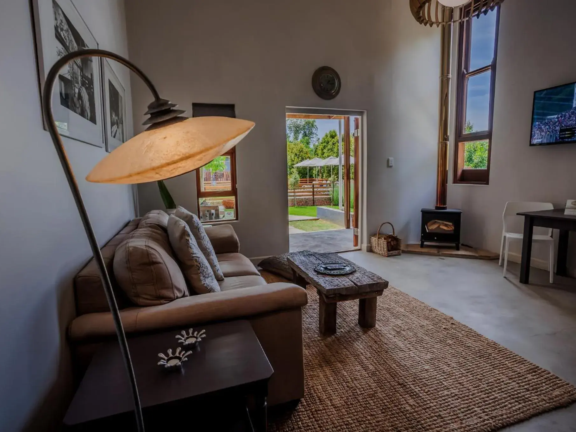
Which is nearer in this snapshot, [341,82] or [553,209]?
[553,209]

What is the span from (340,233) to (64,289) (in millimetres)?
5124

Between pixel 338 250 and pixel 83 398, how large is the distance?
4067mm

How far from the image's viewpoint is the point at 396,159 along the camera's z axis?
4662mm

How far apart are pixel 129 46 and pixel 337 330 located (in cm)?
356

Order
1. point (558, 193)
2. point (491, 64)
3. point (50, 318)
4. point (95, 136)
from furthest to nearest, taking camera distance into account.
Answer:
point (491, 64) > point (558, 193) > point (95, 136) > point (50, 318)

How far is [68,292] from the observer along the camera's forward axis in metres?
1.27

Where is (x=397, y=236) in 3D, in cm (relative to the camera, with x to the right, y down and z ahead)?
(160, 30, 466)

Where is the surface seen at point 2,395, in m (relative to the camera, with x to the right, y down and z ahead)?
(-0.73, 0.46, 0.82)

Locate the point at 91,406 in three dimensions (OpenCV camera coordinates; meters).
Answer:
(-0.55, 0.53, 0.89)

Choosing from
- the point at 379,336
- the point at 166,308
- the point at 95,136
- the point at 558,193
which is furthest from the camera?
the point at 558,193

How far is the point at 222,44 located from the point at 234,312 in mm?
3407

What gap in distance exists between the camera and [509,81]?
12.8 feet

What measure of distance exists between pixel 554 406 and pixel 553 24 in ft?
12.5

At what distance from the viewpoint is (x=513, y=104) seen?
3.87 meters

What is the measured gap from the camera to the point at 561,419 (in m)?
1.50

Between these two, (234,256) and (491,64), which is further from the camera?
(491,64)

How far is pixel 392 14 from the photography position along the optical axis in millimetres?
4366

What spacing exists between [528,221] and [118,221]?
3715 millimetres

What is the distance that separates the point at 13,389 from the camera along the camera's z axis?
87 centimetres

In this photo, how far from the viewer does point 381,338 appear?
7.39ft

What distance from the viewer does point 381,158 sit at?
4.58 meters

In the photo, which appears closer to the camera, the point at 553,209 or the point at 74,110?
the point at 74,110
